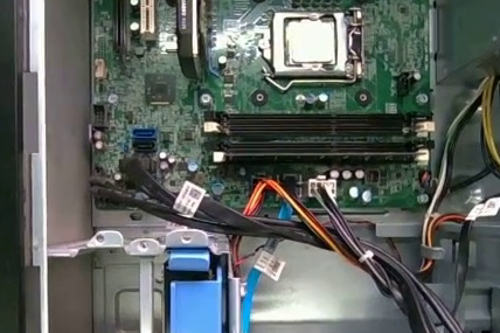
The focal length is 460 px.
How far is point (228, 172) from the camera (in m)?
0.33
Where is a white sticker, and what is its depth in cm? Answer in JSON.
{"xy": [192, 194], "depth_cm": 26.0}
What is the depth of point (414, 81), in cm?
33.0
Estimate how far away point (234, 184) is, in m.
0.33
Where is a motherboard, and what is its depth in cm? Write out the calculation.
Location: (256, 59)
Edges: (94, 73), (429, 73)
Size in pixels = 429 - 94 = 335 px
True size ≈ 24.2 cm
Depth = focal length · true size / size in pixels = 460 · 24.2 / 335 = 33.2 cm
